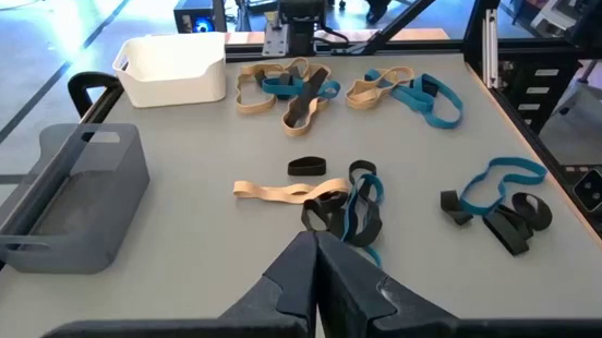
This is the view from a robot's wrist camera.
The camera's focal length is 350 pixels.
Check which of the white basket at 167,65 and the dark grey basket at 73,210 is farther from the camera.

white basket

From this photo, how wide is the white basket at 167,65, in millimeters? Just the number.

184

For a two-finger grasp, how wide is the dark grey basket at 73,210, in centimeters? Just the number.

21.2

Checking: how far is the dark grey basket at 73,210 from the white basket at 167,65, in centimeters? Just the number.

39.4

